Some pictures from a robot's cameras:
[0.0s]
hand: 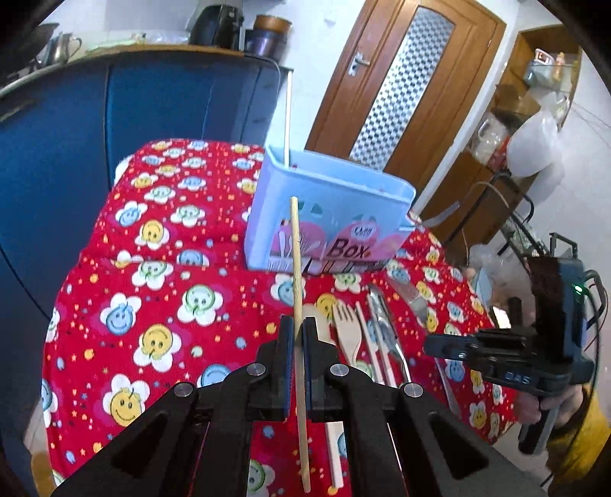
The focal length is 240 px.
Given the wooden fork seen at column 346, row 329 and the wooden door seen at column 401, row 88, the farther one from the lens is the wooden door.
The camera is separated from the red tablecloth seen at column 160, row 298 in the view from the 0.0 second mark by 6.9 in.
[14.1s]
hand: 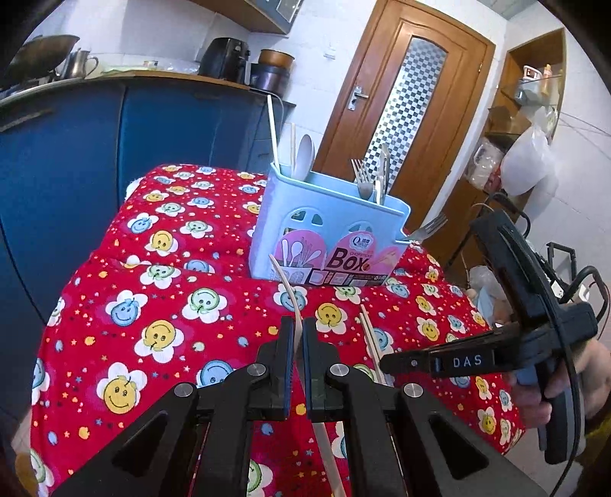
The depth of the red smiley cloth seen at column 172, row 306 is 7.1 in.
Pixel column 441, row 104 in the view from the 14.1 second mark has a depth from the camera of 42.0 in.
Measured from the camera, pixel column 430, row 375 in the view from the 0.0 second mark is 8.0 in away.
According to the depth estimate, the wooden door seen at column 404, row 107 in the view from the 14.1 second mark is 46.2 in from the camera.
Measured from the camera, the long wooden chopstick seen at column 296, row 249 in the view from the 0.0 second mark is 5.5 in away.
